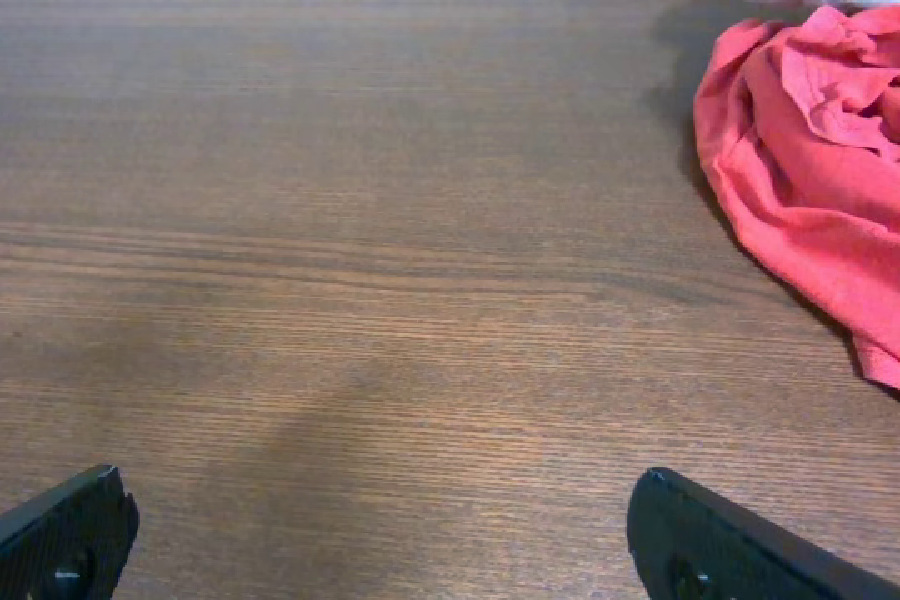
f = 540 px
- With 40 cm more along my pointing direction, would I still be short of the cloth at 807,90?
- No
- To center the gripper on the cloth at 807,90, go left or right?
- My answer: right.
